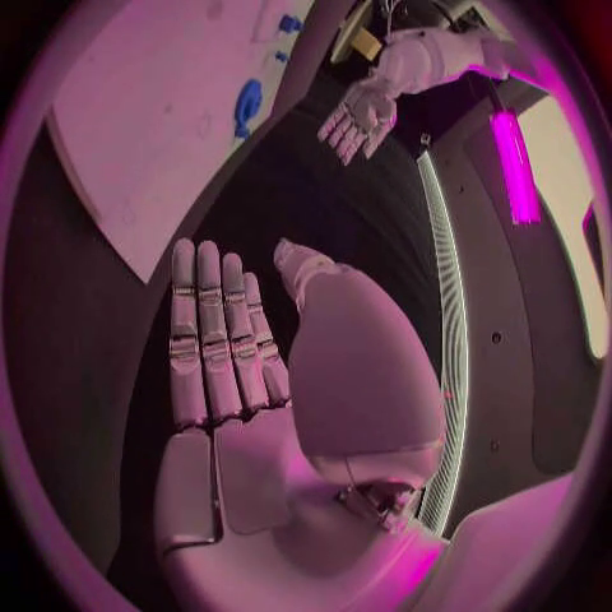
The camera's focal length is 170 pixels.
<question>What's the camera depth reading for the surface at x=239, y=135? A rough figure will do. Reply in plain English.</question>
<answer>Around 10 inches.</answer>
